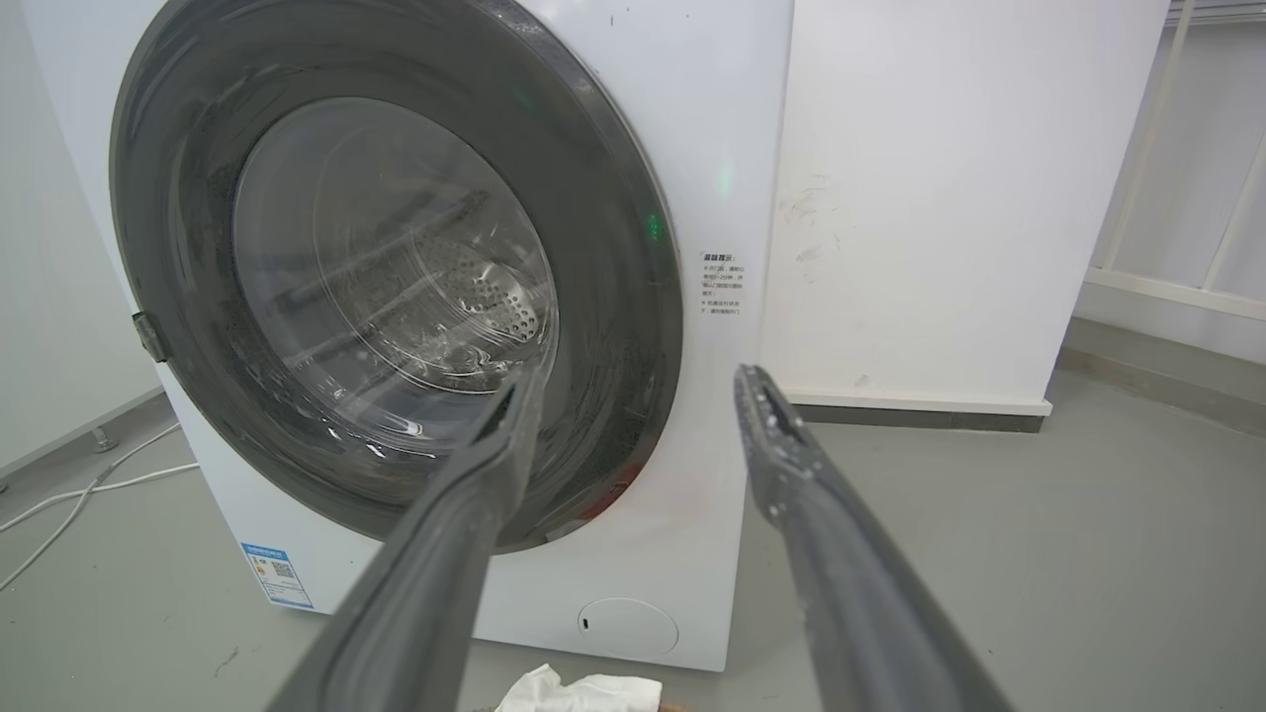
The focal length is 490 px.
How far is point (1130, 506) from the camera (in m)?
0.780
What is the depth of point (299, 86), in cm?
32.8
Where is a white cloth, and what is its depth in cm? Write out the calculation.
Location: (626, 688)
Edge pixels: (510, 688), (661, 688)
Size in pixels = 661 - 510 = 151 px
Physical size ~ 13.4 cm
Depth = focal length * physical size / size in pixels = 490 * 13.4 / 151 = 43.5 cm
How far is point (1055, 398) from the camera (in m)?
1.096
